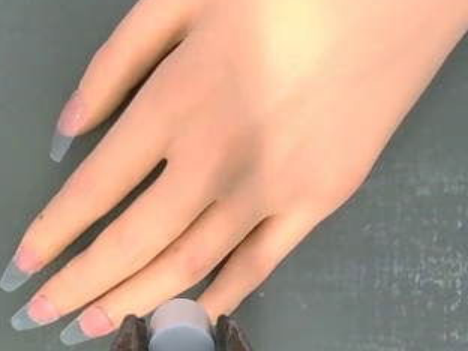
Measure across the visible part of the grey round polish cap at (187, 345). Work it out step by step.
Actual size ≈ 1.4 cm
Edge pixels: (149, 345), (213, 345)
Size in pixels = 213 - 149 = 64 px
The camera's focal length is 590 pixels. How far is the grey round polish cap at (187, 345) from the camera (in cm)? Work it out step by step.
Depth = focal length * actual size / size in pixels = 590 * 1.4 / 64 = 12.9 cm
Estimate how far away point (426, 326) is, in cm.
19.5
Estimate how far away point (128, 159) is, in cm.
17.9
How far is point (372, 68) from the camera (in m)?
0.158
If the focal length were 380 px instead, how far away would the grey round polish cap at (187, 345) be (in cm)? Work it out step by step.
Depth = focal length * actual size / size in pixels = 380 * 1.4 / 64 = 8.3 cm
